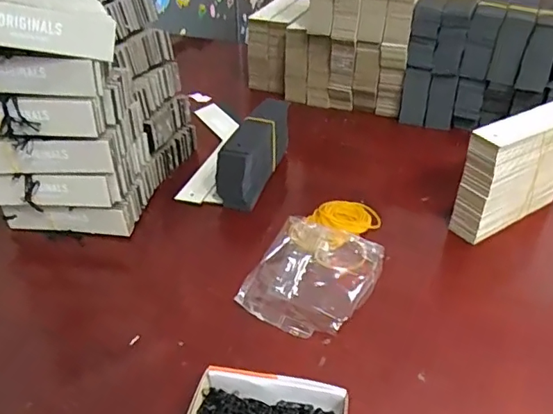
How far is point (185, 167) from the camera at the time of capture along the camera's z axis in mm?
618

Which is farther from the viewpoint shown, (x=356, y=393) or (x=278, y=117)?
(x=278, y=117)

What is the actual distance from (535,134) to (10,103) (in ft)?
1.498

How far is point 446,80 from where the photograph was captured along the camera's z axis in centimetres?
65.3

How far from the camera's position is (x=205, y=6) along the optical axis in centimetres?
125.6

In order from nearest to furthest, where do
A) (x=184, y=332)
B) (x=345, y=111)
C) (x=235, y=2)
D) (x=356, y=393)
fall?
1. (x=356, y=393)
2. (x=184, y=332)
3. (x=345, y=111)
4. (x=235, y=2)

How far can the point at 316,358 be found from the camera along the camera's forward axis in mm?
401

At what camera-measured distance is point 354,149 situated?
72.4 cm

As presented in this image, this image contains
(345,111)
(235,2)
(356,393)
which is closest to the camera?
(356,393)

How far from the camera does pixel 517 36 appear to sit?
59.5 centimetres

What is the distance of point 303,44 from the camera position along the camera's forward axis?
27.59 inches

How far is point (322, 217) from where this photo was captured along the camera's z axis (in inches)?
20.69

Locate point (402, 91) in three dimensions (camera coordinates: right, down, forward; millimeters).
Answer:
(165, -151, 680)

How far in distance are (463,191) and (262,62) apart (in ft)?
1.258

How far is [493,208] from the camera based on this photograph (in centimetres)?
48.8

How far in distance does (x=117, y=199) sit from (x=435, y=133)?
1.417 feet

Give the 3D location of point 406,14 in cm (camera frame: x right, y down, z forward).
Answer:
(15.8, -23.3, 62.9)

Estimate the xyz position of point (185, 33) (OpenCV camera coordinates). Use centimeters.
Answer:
(-21.4, -40.6, 121.7)

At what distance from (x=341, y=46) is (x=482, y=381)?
45.0 cm

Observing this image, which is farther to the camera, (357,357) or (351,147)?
(351,147)

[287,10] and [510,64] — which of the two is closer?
[510,64]

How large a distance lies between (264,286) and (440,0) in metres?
0.440

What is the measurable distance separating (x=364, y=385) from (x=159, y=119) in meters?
0.349
